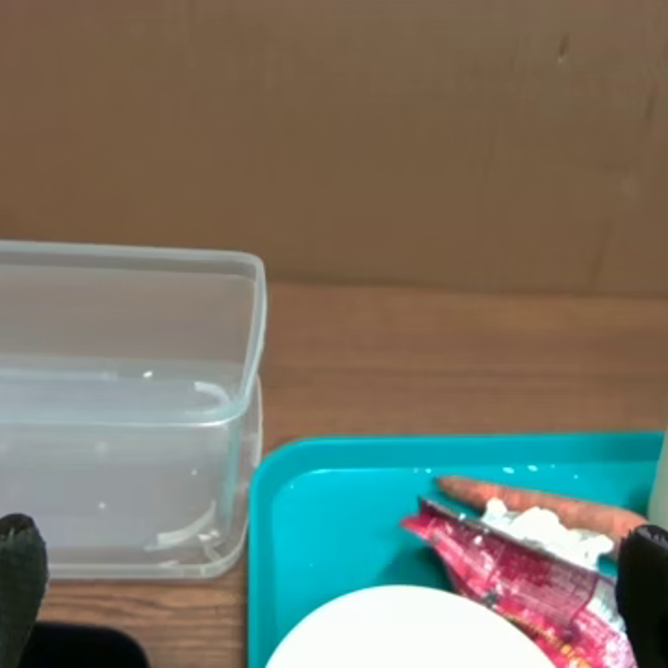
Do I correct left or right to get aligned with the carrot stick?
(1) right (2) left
1
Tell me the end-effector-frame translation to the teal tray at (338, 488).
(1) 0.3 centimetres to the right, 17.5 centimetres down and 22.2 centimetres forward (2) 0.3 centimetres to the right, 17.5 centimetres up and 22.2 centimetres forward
1
